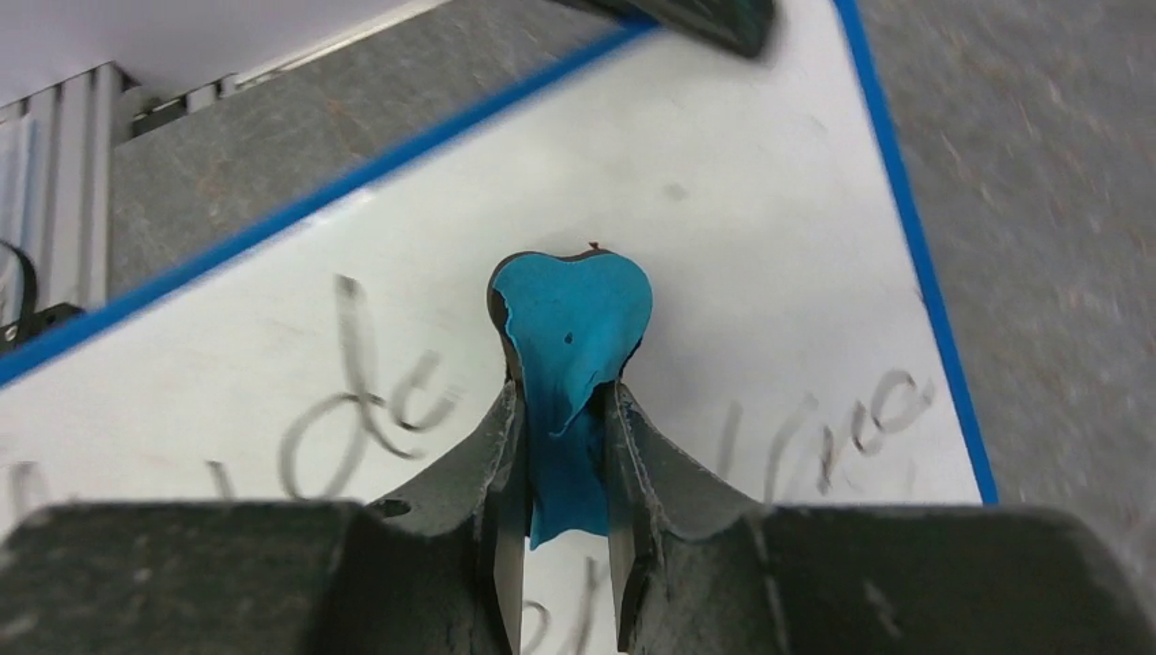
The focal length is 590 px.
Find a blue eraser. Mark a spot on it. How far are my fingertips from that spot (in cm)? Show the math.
Where the fingertips would meet: at (568, 396), depth ≈ 15.0 cm
Blue eraser: at (580, 300), depth ≈ 13.3 cm
Ahead = object depth - fingertip depth = 13.3 - 15.0 = -1.7 cm
Right of the fingertips ≈ 0.3 cm
Down from the fingertips ≈ -2.3 cm
Total distance = sqrt(ahead^2 + right^2 + down^2) = sqrt((-1.7)^2 + 0.3^2 + (-2.3)^2) = 2.9 cm
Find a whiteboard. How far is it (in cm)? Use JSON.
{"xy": [687, 156], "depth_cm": 14.3}
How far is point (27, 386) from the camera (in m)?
0.140
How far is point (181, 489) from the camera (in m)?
0.148
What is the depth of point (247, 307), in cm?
13.9
